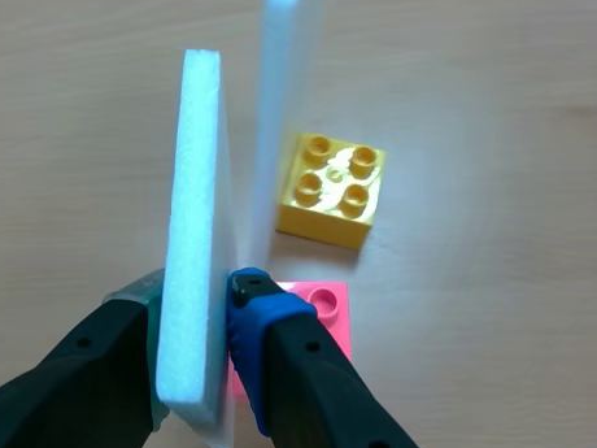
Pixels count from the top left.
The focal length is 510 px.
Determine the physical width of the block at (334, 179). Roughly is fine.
~3 centimeters.

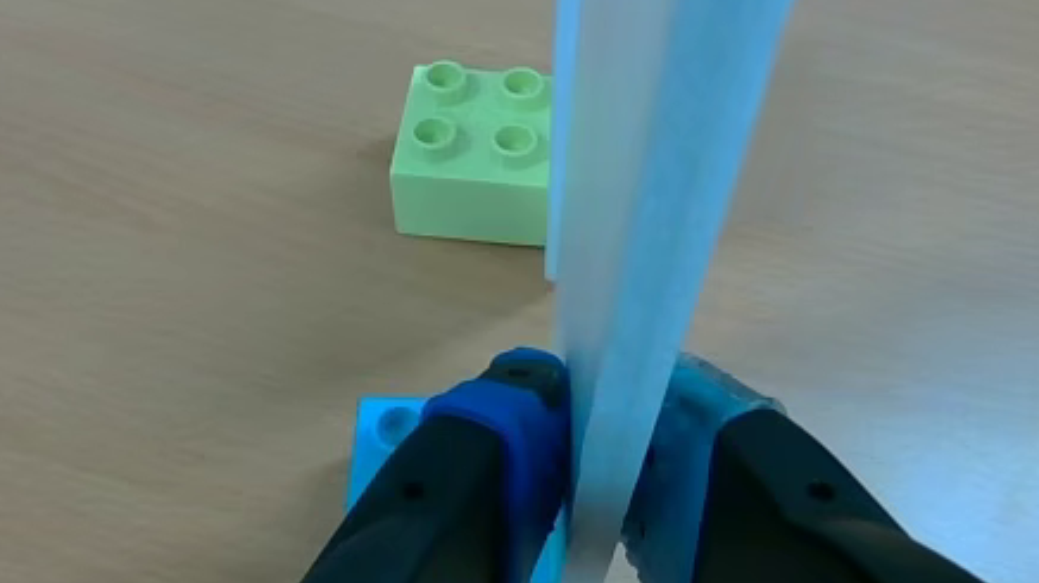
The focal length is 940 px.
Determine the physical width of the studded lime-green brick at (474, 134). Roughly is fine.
~3 centimeters.

